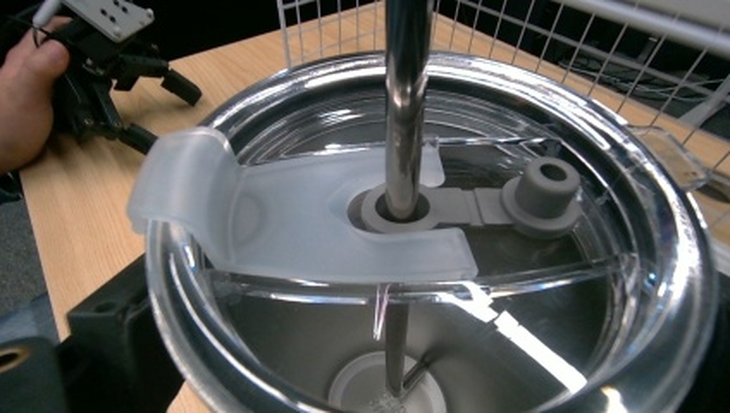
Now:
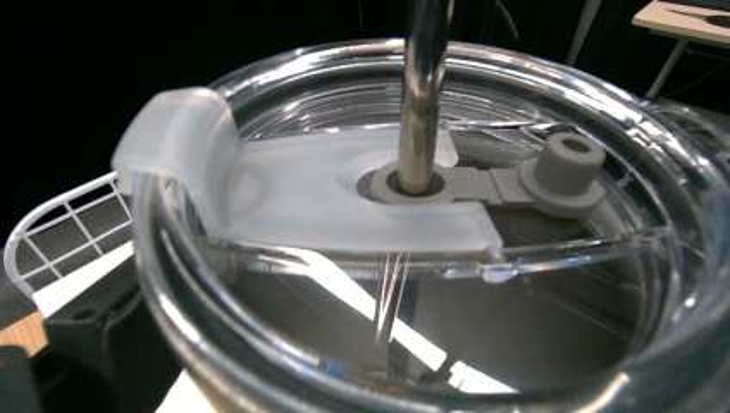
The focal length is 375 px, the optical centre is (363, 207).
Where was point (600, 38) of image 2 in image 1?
out of view
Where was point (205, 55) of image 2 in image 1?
out of view
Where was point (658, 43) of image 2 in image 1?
out of view
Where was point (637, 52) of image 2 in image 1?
out of view
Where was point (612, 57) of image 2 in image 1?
out of view
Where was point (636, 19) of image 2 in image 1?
out of view
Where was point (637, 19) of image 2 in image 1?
out of view
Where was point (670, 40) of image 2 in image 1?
out of view
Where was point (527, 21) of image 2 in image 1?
out of view
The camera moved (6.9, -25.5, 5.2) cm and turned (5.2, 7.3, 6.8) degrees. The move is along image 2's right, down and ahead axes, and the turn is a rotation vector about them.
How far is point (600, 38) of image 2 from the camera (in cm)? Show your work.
In image 1: out of view, so can't triangulate
Estimated depth ≈ 156.0 cm
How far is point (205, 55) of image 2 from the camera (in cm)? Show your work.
In image 1: out of view, so can't triangulate
Estimated depth ≈ 136.1 cm
